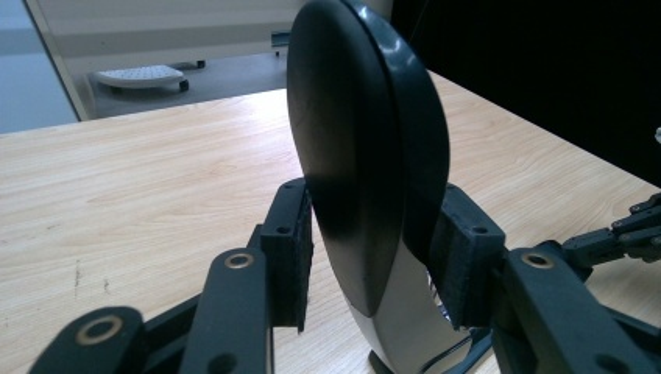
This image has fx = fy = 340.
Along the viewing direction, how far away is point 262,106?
53.9 cm

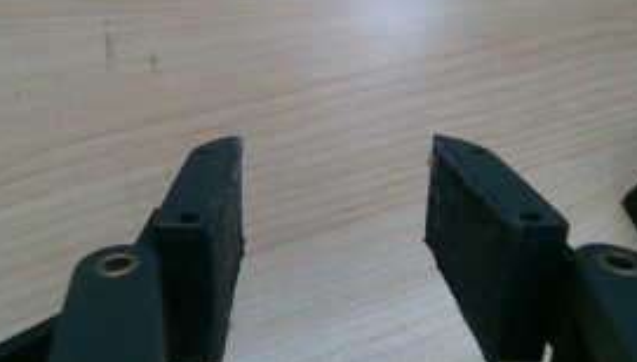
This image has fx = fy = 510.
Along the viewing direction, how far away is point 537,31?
28.8 cm

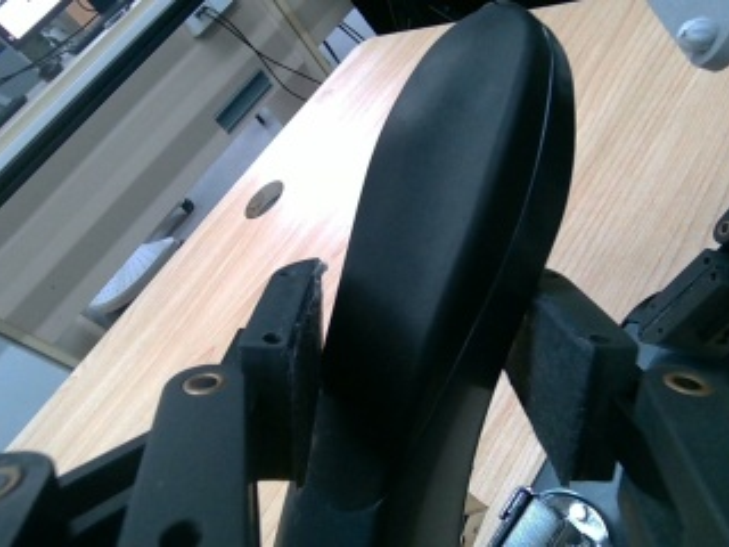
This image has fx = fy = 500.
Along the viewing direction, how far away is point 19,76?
151.4 cm

